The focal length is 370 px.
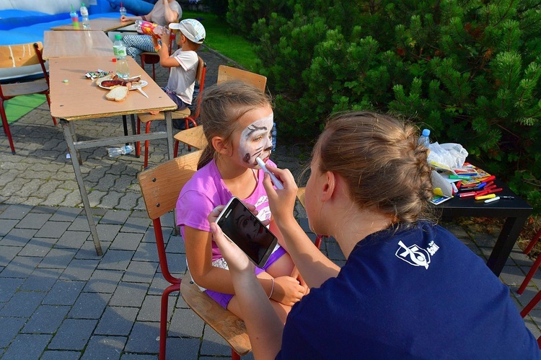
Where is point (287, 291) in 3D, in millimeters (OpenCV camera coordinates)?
(72, 477, 1560)

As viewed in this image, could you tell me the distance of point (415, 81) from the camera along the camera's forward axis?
8.86ft

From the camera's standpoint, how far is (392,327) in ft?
2.63

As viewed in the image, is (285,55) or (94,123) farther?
(94,123)

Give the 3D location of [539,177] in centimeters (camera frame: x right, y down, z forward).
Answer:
(201, -2, 274)

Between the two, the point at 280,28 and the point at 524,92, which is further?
the point at 280,28

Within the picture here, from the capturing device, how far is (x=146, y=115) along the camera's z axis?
359 centimetres

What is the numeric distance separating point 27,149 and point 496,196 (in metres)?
4.67

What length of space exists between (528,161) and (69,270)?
11.7 feet

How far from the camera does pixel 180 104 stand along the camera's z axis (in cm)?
394

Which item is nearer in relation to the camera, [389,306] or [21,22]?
[389,306]

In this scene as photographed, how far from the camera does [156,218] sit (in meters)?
1.66

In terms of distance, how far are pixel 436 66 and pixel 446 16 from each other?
0.40m

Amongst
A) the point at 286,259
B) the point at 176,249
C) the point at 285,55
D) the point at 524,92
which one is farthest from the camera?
the point at 285,55

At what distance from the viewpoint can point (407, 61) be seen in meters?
3.11

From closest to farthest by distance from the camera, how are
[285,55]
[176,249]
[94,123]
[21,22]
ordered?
[176,249] → [285,55] → [94,123] → [21,22]

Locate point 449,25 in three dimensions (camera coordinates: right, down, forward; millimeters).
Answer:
(1301, -1120, 2652)

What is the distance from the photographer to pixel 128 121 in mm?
5176

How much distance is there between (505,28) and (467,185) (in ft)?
3.37

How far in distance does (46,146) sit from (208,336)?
3.40m

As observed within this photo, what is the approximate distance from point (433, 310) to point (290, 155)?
372 cm

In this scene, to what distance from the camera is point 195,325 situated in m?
2.25

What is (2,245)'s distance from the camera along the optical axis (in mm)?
2797
